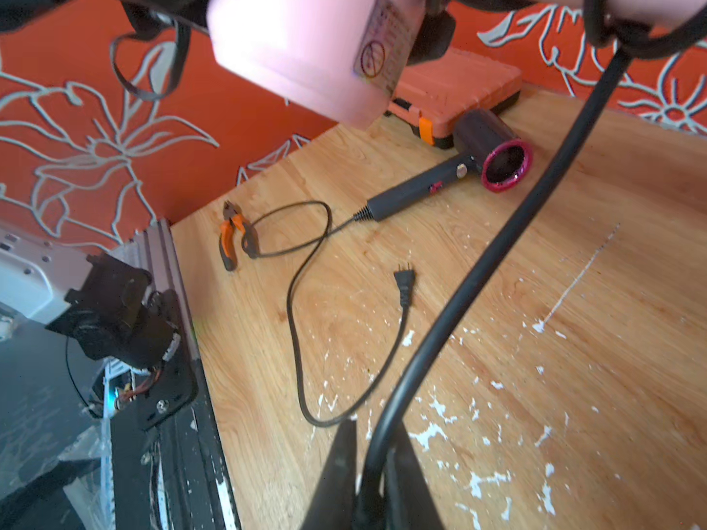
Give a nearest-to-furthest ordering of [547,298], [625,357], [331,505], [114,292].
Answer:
[331,505] → [625,357] → [547,298] → [114,292]

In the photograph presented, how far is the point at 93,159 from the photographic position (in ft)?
1.954

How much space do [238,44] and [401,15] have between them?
0.055 m

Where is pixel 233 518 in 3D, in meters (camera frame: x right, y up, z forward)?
(-0.114, -0.227, 0.335)

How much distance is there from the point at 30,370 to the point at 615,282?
81.5cm

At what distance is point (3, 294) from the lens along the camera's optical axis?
333 millimetres

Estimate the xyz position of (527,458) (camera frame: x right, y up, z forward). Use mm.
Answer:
(152, -156, 284)

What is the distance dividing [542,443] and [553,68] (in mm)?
607

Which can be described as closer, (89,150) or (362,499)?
(362,499)

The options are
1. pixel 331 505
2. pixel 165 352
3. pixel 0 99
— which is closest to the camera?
pixel 331 505

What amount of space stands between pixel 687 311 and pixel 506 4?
0.356 meters

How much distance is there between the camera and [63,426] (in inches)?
18.02

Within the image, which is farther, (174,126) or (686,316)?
(174,126)

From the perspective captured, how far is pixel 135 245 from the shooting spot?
673 mm

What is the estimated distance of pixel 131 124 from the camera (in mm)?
591

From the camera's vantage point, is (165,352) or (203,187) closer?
(165,352)

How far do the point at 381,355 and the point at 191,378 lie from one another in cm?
24.7

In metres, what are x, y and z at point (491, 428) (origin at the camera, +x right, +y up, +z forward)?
(0.129, -0.142, 0.305)

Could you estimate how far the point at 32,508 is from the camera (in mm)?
403

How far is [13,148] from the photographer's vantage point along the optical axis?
54.0 centimetres

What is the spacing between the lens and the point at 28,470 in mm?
435

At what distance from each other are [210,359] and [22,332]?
40.7cm

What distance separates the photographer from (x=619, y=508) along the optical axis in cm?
24.9
